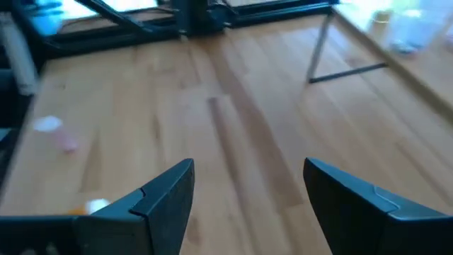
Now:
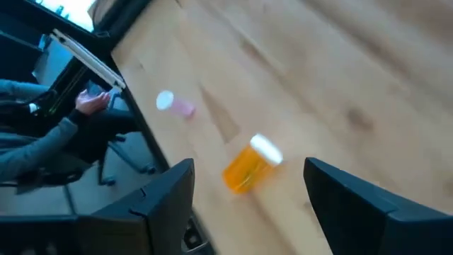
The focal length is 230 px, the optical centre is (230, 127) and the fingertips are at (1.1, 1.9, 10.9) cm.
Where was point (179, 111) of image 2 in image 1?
[60, 141]
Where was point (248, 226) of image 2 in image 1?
out of view
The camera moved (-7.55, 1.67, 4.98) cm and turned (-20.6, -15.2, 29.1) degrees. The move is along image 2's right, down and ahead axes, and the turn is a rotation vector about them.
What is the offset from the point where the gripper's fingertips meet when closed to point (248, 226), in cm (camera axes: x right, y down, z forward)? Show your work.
Match in image 1: out of view, so can't triangulate
Depth ≈ 30.1 cm
Right of the camera = (x - centre x) × depth / focal length = (248 - 230) × 30.1 / 230 = 2.4 cm
Down from the camera = (y - centre y) × depth / focal length = (226 - 127) × 30.1 / 230 = 13.0 cm
From the fingertips = (right, down, depth) - fingertips = (2.4, 13.0, 30.1) - (1.1, 1.9, 10.9) = (1.3, 11.1, 19.2) cm
Is that point where the fingertips would close? no
